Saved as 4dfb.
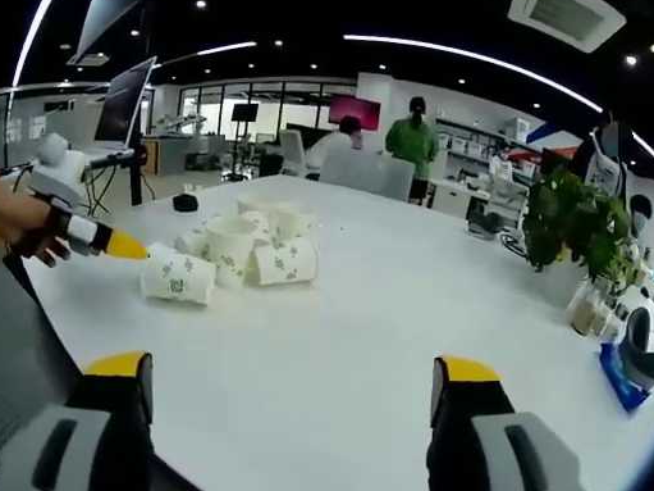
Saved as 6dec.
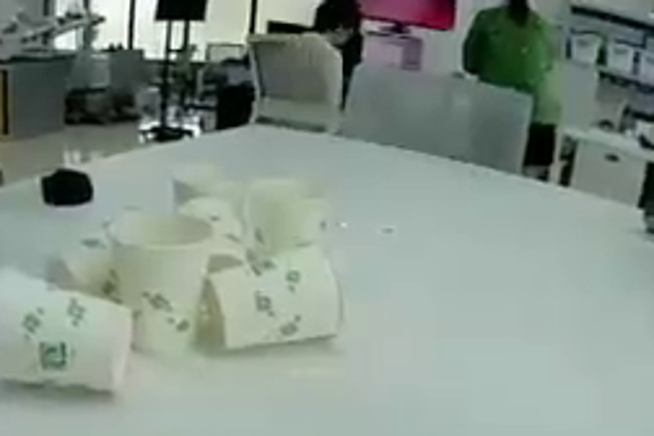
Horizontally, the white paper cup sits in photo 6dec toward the left.
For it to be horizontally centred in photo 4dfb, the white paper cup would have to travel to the right.
